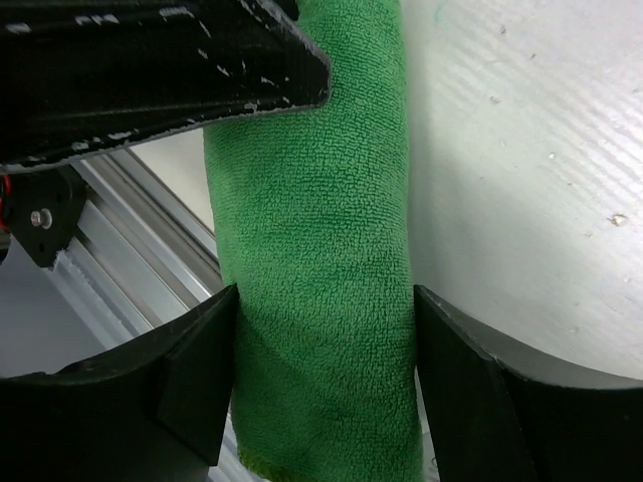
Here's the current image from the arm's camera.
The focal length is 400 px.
Point column 607, row 289 is less than 17 centimetres from camera, true? Return a boolean.
Answer: true
Please tell me whether the green towel near column 311, row 200 or the aluminium rail near column 131, row 231 is farther from the camera.
Answer: the aluminium rail
How far back from the lens is point column 578, row 278? A rough figure will do. Don't use digits.
Answer: fourteen centimetres
How far apart, point to point, are the green towel near column 311, row 200 and the aluminium rail near column 131, row 231? A rough figure will do. Don't use digits.
Answer: sixteen centimetres
What depth does the camera see point column 437, row 377 at? A rough figure will do. Don't use digits.
Answer: eleven centimetres
